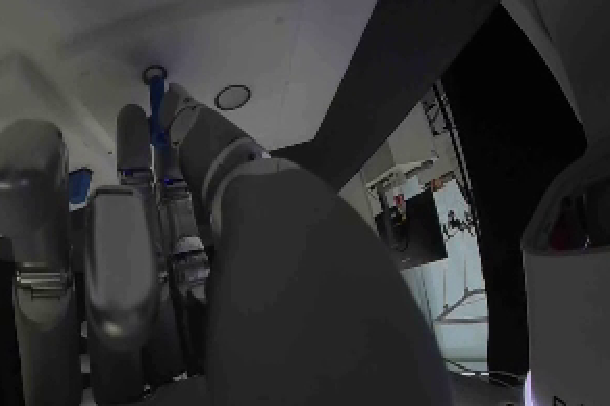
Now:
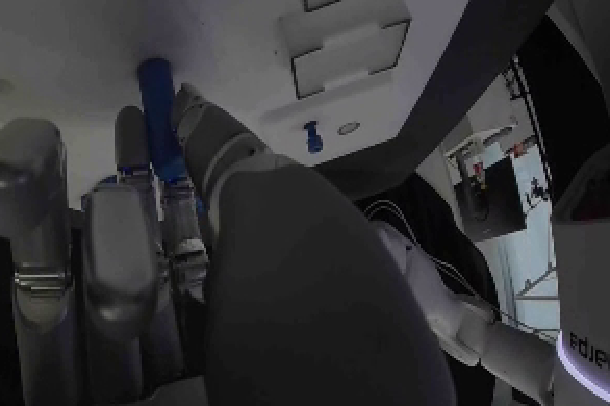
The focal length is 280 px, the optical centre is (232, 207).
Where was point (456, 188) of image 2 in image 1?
[377, 219]
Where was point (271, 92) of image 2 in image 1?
out of view
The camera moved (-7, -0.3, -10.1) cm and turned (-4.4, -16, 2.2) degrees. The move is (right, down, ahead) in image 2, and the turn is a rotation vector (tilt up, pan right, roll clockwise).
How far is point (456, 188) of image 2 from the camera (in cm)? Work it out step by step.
In image 1: (377, 219)
Lens distortion: too large to triangulate
Depth: about 153.0 cm
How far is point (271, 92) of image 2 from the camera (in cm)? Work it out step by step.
In image 1: out of view, so can't triangulate
Depth: about 18.6 cm
